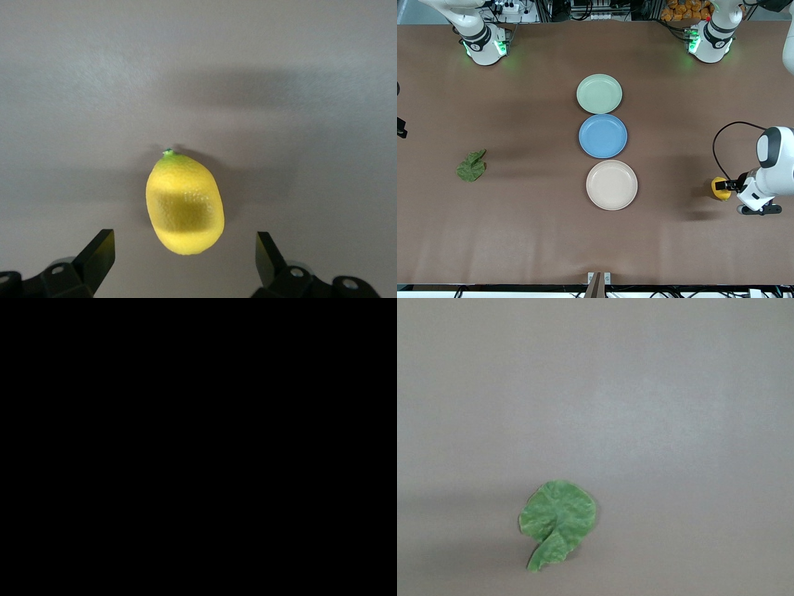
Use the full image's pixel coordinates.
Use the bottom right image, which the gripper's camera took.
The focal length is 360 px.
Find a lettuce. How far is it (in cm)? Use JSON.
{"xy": [557, 521], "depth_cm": 54.2}
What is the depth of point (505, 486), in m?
0.543
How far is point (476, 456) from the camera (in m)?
0.538
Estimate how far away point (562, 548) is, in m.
0.539
